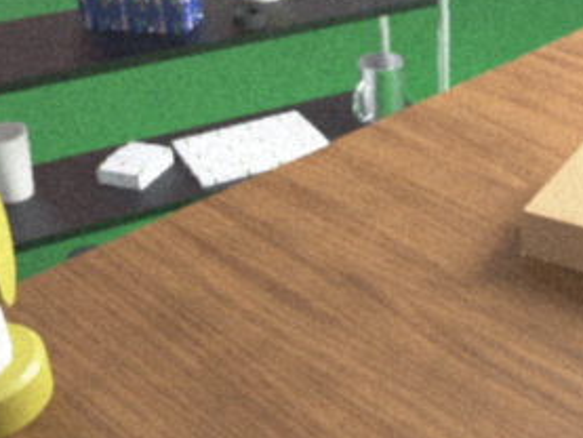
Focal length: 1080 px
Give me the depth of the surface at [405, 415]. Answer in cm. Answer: 68.4cm
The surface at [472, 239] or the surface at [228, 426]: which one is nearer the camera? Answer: the surface at [228, 426]
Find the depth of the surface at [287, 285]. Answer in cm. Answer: 81.7cm
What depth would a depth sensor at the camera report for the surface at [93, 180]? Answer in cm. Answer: 176.3cm
